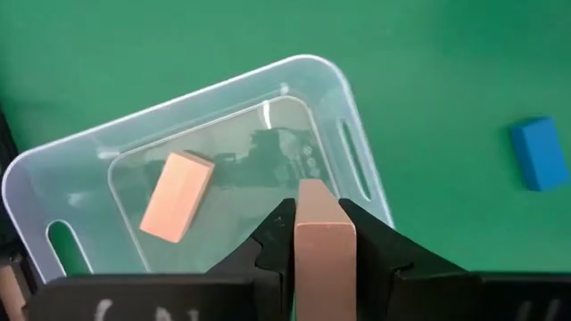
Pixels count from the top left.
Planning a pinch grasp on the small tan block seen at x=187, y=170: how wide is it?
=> Measured across, the small tan block seen at x=187, y=170 comes to 3.2 centimeters.
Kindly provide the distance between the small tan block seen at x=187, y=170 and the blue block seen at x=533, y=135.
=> As the crow flies, the small tan block seen at x=187, y=170 to the blue block seen at x=533, y=135 is 28.9 centimeters.
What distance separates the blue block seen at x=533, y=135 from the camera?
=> The distance between the lens and the blue block seen at x=533, y=135 is 24.8 centimeters.
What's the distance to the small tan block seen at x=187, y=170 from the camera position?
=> From the lens, the small tan block seen at x=187, y=170 is about 20.7 centimeters away.
